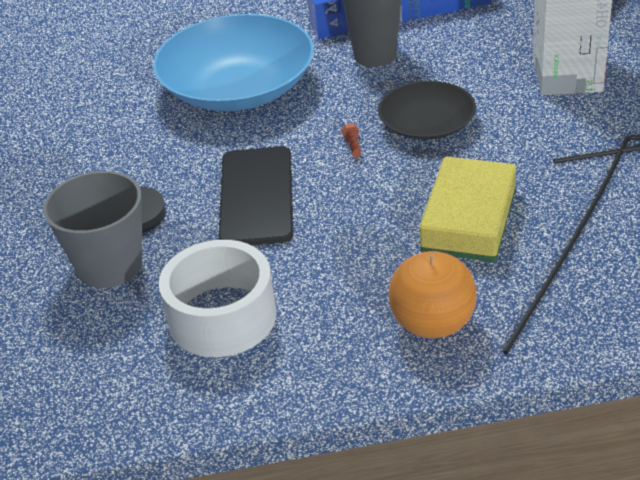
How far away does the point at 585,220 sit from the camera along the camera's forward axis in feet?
3.389

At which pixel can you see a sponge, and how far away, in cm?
[468,209], 101.6 cm

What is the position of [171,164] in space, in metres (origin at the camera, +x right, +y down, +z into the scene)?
(-0.150, -0.076, 1.158)

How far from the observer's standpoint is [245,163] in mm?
1135

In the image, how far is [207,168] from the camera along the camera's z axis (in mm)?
1148

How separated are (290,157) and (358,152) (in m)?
0.068

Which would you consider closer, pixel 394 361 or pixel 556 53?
pixel 394 361

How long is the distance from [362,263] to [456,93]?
0.260m

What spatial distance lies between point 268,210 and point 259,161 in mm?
79

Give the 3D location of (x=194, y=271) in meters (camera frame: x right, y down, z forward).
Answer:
(-0.109, 0.027, 0.990)

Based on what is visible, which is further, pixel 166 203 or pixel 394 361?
pixel 166 203

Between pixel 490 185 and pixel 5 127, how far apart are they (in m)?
0.536

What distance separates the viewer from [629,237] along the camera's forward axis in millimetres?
1018

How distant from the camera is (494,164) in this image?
41.82 inches

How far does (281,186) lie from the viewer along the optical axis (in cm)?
110.2

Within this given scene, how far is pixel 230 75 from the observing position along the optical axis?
1.267 m

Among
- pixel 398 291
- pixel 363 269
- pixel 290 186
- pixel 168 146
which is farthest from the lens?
pixel 168 146

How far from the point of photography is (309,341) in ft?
3.128

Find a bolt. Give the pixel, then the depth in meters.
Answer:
[352, 139], 1.144 meters
